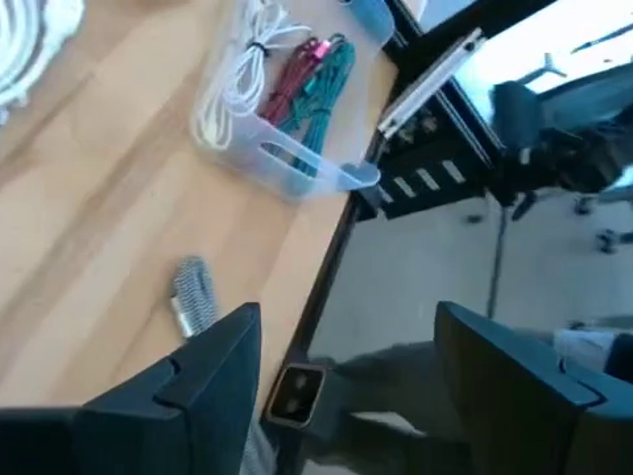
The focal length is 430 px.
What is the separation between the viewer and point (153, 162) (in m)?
0.298

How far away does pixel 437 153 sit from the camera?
2.029 feet

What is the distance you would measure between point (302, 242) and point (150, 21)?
210mm

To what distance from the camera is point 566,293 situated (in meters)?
2.920

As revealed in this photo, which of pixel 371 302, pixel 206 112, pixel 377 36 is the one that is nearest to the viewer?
pixel 206 112

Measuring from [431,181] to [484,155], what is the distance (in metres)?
0.083

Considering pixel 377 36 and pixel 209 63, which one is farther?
pixel 377 36

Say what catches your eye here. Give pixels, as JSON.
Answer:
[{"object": "black-and-white braided cable", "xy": [191, 293]}]

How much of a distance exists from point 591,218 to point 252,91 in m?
3.967

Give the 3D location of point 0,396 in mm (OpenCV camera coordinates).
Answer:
(-165, 83, 216)

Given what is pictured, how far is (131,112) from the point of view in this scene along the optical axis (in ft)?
0.965

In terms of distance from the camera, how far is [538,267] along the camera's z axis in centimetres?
273.7

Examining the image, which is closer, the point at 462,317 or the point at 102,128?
the point at 462,317

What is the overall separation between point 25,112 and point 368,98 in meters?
0.344

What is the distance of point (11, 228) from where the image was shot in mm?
234

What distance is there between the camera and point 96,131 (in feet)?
0.907

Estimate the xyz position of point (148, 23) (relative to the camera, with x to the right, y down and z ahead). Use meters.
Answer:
(-0.126, -0.161, 0.317)

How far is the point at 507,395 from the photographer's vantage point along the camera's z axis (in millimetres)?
75
